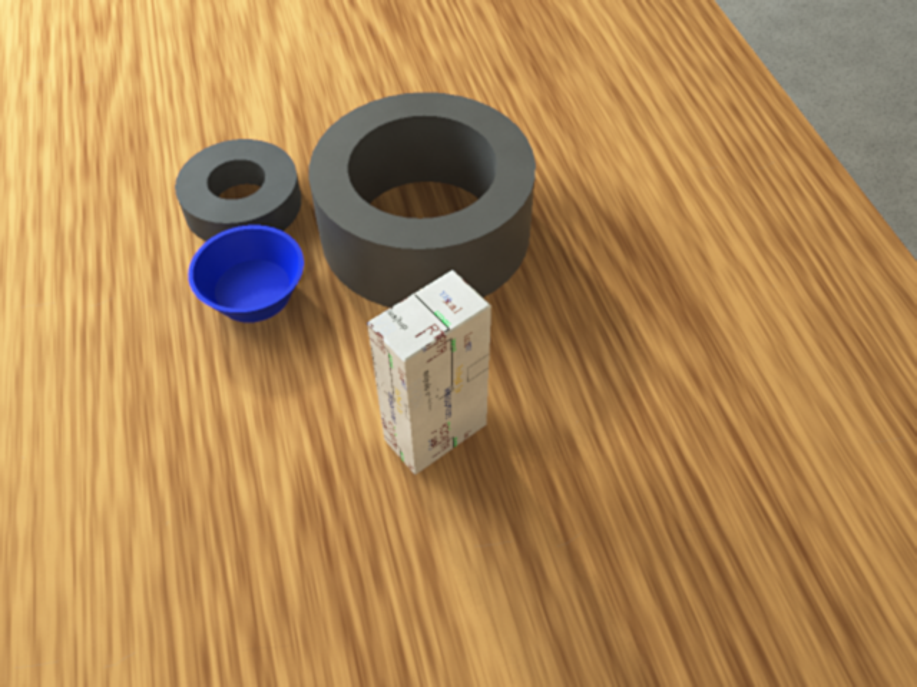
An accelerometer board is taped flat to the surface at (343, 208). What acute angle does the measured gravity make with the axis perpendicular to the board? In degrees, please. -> around 0 deg
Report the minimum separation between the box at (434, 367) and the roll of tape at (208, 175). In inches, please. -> around 6 in
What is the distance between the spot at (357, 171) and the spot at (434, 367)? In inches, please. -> around 7 in
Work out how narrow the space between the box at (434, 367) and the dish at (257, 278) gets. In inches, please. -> around 3 in
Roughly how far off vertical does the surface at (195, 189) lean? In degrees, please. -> around 90 deg
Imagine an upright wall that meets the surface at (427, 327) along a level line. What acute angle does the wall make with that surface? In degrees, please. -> around 90 deg
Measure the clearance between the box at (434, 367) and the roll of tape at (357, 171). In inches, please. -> around 2 in
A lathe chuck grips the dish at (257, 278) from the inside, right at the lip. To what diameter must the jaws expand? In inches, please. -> around 2 in
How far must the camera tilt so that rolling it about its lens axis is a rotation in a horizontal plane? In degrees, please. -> around 36 deg
